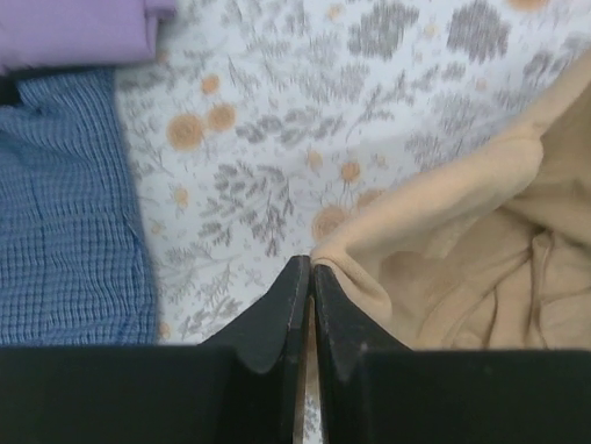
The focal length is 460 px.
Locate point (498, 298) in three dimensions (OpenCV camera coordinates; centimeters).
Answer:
(16.1, 6.0, 35.3)

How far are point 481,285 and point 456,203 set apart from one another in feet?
0.591

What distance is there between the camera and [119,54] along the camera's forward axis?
423 mm

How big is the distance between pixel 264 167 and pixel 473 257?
0.686 ft

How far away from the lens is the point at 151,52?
0.426 m

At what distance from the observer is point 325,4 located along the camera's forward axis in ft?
1.487

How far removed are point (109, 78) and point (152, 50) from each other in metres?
0.075

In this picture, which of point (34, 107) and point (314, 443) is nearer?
point (314, 443)

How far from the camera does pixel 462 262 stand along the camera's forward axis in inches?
13.94

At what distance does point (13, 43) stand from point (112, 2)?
3.95 inches

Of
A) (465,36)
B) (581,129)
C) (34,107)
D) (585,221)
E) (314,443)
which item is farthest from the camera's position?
(34,107)

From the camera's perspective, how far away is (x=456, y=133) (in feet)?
1.347

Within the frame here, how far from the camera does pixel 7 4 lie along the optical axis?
1.377ft

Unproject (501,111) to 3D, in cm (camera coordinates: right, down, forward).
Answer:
(18.8, -10.1, 40.5)

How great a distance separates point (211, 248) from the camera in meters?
0.446

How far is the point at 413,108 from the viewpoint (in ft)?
1.384

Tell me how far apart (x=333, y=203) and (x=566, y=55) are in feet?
0.825

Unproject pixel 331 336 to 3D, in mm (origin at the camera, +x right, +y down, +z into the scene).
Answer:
(7, 21, 83)

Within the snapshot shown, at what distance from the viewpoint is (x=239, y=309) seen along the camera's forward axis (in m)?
0.433

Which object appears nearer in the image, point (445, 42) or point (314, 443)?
point (314, 443)

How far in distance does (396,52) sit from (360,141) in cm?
9.4

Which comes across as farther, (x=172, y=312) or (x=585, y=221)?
(x=172, y=312)

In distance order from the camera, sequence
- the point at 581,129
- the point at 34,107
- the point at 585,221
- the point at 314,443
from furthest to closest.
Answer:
the point at 34,107
the point at 585,221
the point at 581,129
the point at 314,443
